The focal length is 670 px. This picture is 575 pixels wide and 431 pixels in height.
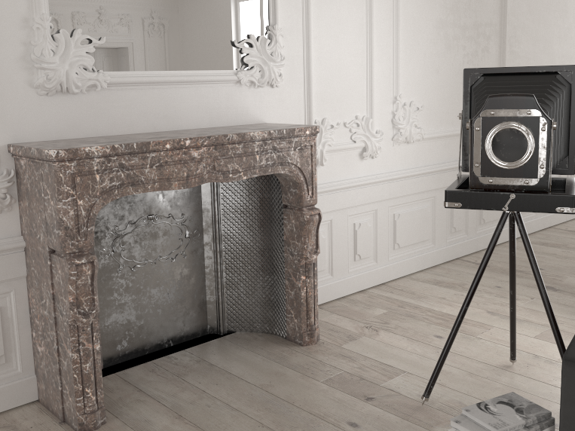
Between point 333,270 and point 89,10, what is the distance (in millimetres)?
2309

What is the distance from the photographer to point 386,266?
4.91 meters

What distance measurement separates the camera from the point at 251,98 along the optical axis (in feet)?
12.7

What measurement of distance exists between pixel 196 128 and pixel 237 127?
0.23m

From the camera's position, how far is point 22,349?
3146 mm

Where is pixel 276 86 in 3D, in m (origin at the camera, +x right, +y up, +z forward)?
(-0.06, 0.78, 3.99)

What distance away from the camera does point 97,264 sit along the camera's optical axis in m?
2.82

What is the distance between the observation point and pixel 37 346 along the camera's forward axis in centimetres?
313

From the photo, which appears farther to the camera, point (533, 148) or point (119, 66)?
point (119, 66)

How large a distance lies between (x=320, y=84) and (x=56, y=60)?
5.78 feet

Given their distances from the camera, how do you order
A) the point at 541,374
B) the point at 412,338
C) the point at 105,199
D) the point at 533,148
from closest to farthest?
the point at 533,148 < the point at 105,199 < the point at 541,374 < the point at 412,338

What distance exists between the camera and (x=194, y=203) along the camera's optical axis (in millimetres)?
3839

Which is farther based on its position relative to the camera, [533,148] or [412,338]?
[412,338]

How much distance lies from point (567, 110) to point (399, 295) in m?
1.99

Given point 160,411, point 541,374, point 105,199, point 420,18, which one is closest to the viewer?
point 105,199

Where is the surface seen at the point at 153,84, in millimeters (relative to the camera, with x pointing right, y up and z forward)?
(-694, 681, 3417)

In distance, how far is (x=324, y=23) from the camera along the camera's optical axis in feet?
13.8

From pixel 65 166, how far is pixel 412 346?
2.14 metres

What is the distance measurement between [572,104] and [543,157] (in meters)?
0.50

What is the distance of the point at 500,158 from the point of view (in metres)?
2.72

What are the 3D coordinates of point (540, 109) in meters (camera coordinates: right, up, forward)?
(1.00, 0.42, 2.63)

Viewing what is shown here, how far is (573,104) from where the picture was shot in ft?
9.78

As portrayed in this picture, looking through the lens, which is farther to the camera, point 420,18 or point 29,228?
point 420,18
